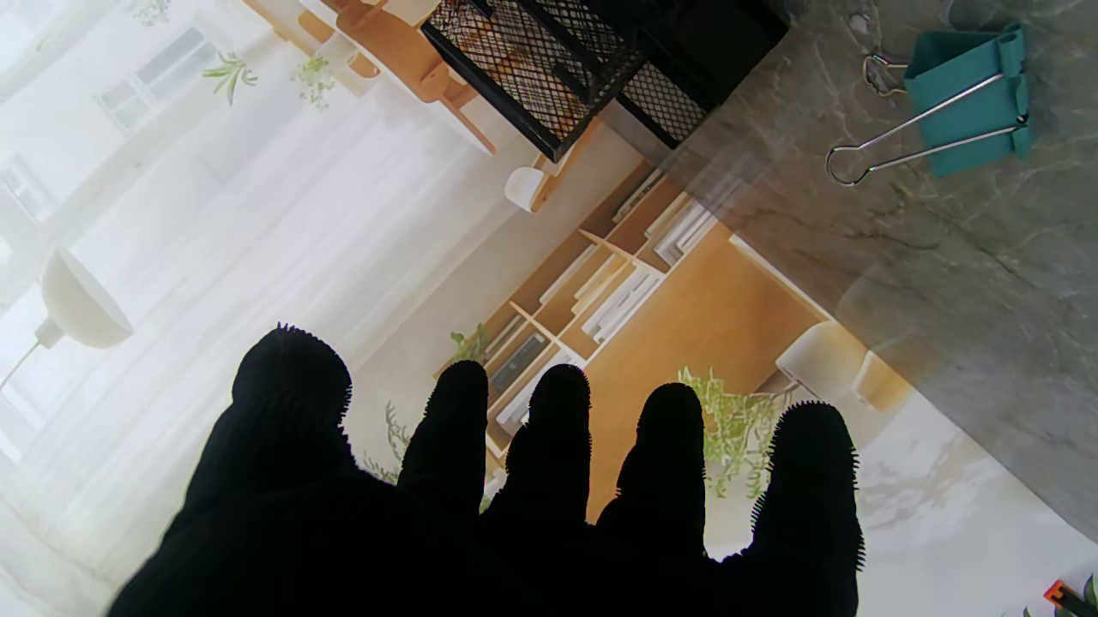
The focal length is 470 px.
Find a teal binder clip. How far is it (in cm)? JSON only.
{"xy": [966, 88], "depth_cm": 14.4}
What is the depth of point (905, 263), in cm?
29.2
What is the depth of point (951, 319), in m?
0.31
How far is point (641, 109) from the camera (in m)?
0.29
